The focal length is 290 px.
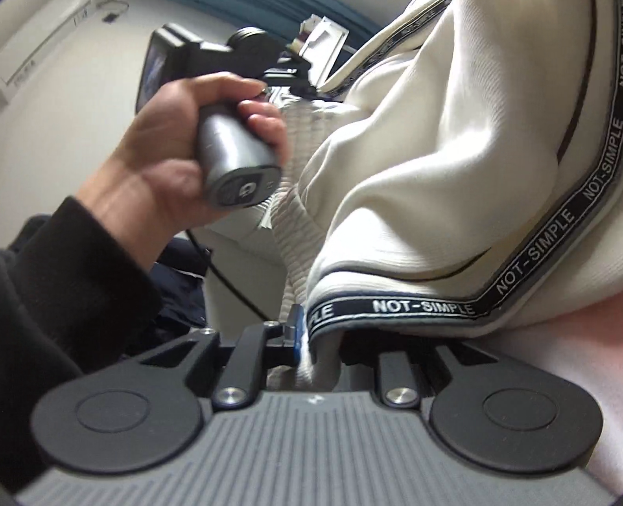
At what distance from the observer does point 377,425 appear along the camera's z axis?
0.049 meters

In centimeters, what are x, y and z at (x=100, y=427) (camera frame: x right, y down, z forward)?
(-4.3, 3.5, 4.0)

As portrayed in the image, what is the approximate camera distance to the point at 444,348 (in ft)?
0.242

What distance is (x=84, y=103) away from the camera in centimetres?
102.2

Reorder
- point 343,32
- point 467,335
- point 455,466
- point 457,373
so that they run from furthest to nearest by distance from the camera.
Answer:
point 343,32 → point 467,335 → point 457,373 → point 455,466

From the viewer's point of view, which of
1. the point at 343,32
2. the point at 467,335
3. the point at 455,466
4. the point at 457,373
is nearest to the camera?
the point at 455,466

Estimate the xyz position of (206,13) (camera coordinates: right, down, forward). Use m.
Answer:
(-0.666, -1.480, 1.273)

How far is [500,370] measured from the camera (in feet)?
0.191

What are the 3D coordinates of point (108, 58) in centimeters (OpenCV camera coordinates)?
(-115.3, -107.6, 106.5)

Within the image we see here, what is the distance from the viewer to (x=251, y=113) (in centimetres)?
18.6

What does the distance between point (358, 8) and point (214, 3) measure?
858 mm

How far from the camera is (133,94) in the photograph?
3.771ft

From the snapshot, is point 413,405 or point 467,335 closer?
point 413,405

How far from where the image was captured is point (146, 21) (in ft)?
3.780

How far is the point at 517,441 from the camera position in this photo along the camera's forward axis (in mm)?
36

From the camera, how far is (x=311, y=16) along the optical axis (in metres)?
1.207

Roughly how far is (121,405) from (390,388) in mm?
61

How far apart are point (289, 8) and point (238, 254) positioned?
137.4 cm

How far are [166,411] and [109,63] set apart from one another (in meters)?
1.846

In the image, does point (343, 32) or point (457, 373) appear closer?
point (457, 373)

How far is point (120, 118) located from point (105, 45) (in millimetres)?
592

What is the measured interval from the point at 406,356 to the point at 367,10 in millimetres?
1761

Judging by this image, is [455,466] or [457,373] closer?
[455,466]
